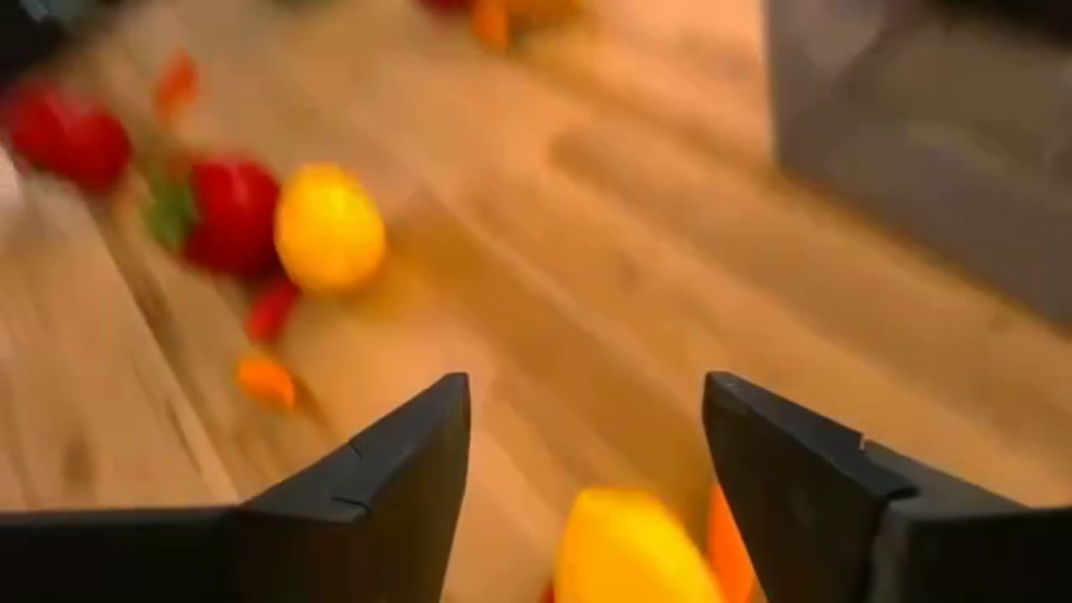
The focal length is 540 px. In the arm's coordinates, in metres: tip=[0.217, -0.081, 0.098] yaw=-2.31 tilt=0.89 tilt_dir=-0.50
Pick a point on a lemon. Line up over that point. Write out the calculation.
Lemon: pixel (623, 545)
Where the gripper would land: (657, 487)
Gap right in the image ≈ -0.007 m
Gap up in the image ≈ -0.022 m
Image right, in the arm's axes = (cos(yaw), sin(yaw)) = (cos(-2.31), sin(-2.31)) = (-0.674, -0.739)
Image up, in the arm's axes = (-sin(yaw), cos(yaw)) = (0.739, -0.674)
Move = gap right × image right + gap up × image up = -0.007 × (-0.674, -0.739) + (-0.022) × (0.739, -0.674) = (-0.012, 0.020) m
Goal = tip + move = (0.217, -0.081) + (-0.012, 0.020) = (0.205, -0.061) m
Distance to move = √((-0.012)² + 0.020²) = 0.023 m
Lined up to begin with (within 0.02 m)? 0.023 ≥ 0.02, so no
